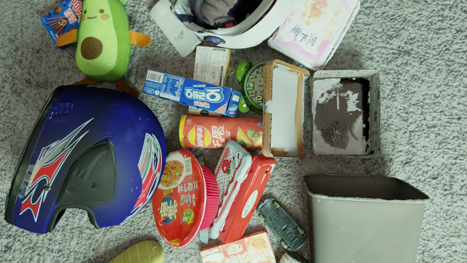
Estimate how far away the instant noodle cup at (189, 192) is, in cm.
68.6
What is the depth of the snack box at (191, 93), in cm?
70.3
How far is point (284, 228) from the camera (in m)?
0.695
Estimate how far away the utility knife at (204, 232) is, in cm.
74.7
